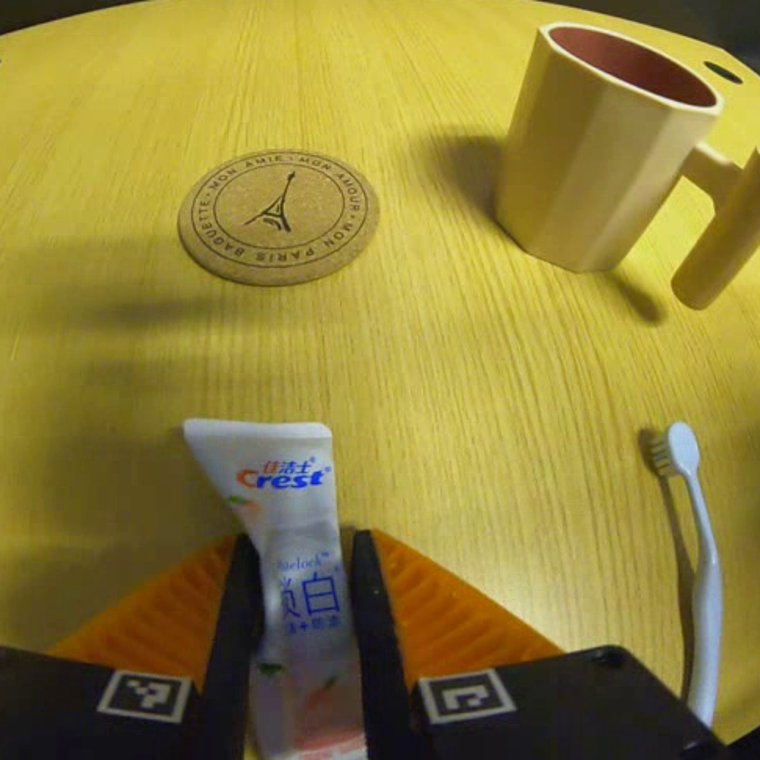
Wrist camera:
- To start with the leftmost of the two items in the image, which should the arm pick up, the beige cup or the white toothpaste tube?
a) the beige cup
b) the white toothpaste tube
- b)
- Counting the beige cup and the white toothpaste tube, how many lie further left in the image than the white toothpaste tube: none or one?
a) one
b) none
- b)
